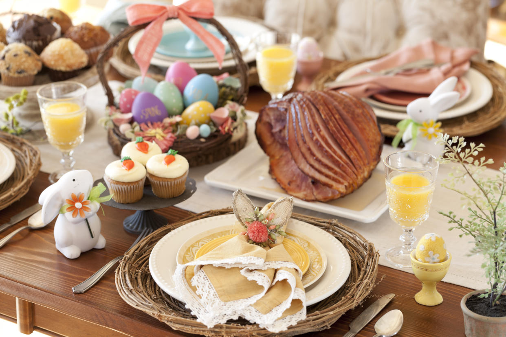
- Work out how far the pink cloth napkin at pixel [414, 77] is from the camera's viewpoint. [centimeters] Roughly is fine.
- 165 centimeters
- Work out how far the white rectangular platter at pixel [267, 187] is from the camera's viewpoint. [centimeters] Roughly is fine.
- 140 centimeters
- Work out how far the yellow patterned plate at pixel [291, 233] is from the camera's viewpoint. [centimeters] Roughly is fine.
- 120 centimeters
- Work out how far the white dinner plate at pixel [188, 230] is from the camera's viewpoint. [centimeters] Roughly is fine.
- 121 centimeters
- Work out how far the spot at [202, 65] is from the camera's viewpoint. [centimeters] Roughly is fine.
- 176 centimeters
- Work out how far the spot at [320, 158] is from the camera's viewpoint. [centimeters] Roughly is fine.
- 134 centimeters
